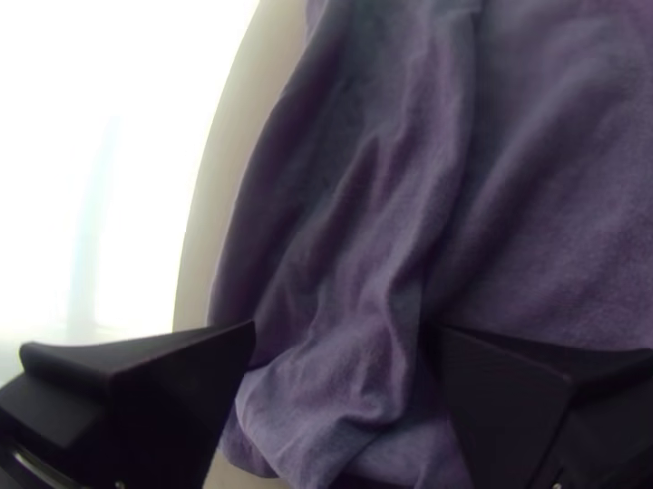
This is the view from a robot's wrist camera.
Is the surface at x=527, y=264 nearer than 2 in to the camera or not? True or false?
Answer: false
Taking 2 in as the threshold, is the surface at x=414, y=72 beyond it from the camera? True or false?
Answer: true
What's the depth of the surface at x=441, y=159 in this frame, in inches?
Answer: I'd estimate 4.1 in.
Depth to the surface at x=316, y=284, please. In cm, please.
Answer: Roughly 14.5 cm.
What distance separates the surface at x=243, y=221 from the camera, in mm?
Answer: Somewhere near 159 mm.
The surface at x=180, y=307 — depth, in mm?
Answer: 355 mm from the camera.
